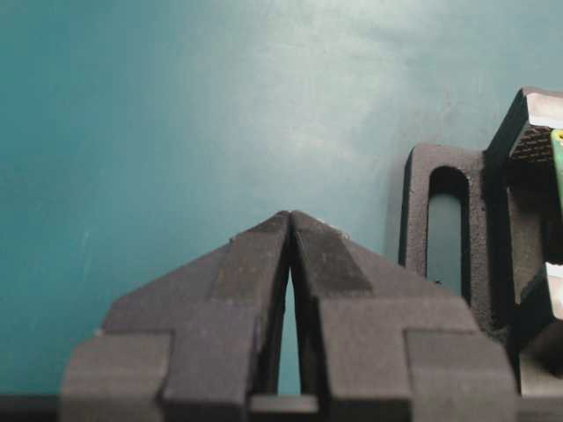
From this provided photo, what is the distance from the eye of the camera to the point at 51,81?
0.278m

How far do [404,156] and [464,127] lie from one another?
1.52 inches

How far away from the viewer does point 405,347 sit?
0.239 feet

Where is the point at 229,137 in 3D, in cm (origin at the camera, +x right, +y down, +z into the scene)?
(-2.0, -3.3, 26.3)

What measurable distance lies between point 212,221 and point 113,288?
4.9 centimetres

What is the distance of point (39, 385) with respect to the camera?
0.190 metres

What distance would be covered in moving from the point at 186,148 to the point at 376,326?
0.193m

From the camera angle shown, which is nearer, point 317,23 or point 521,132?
point 521,132

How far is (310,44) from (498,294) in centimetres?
17.1

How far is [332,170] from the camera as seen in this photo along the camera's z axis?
255 mm

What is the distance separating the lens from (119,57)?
0.955 feet

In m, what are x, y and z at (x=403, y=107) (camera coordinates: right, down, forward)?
(0.066, -0.050, 0.282)

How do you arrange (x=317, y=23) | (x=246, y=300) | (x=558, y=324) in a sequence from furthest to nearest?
(x=317, y=23), (x=558, y=324), (x=246, y=300)

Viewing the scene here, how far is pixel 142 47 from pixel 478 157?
180 millimetres

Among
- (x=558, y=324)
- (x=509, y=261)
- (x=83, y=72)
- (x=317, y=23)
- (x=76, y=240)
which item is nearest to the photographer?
(x=558, y=324)

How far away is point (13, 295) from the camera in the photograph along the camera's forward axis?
209 mm

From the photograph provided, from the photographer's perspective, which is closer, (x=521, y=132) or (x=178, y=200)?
(x=521, y=132)

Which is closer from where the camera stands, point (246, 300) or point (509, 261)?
point (246, 300)

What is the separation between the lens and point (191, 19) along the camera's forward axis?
1.029 feet

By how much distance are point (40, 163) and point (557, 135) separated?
0.685ft

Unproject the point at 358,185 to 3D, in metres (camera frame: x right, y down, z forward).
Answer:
(0.039, -0.010, 0.250)

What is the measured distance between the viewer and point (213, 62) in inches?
11.54

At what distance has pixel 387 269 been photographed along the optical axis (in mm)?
96
